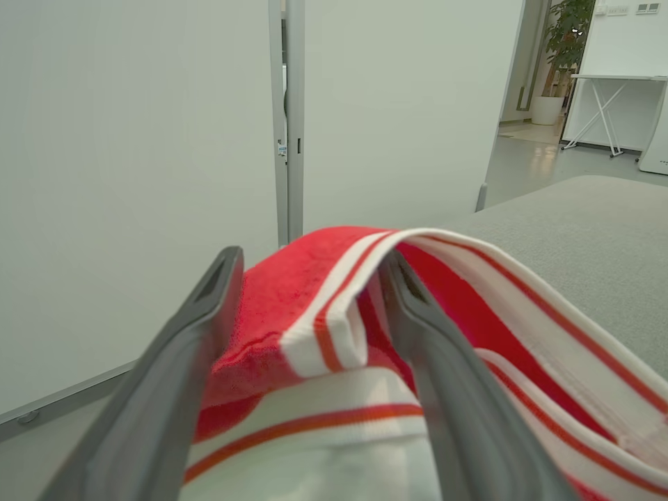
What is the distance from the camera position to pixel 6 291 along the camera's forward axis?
0.49 m

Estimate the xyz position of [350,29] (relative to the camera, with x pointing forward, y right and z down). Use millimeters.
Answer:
(752, 38, -499)

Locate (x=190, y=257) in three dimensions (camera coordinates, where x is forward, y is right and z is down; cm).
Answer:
(68.9, -30.0, 1.4)

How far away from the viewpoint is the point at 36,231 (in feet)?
1.61

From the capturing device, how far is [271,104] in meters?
0.69

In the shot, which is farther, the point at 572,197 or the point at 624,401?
the point at 572,197

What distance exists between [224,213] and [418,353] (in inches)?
26.79

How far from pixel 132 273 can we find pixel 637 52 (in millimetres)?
3719

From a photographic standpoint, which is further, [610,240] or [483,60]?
[483,60]

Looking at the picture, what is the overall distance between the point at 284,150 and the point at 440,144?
0.60 m

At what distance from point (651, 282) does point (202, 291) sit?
641 millimetres

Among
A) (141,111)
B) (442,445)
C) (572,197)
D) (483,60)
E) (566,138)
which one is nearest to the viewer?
(442,445)

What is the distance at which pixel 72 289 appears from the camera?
555 mm

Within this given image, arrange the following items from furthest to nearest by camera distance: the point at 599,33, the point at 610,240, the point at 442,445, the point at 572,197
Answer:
1. the point at 599,33
2. the point at 572,197
3. the point at 610,240
4. the point at 442,445

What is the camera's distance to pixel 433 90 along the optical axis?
101.4cm

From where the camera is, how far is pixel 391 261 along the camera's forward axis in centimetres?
10.2

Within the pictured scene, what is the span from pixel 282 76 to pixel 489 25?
794 millimetres

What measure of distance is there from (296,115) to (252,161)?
147 millimetres

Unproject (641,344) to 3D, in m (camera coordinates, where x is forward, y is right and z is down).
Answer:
(0.391, 0.334, 0.102)

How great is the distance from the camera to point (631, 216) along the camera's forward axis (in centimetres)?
74.0

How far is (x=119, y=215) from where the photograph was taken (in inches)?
22.32

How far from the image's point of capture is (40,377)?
1.859 feet

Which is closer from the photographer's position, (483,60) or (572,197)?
(572,197)
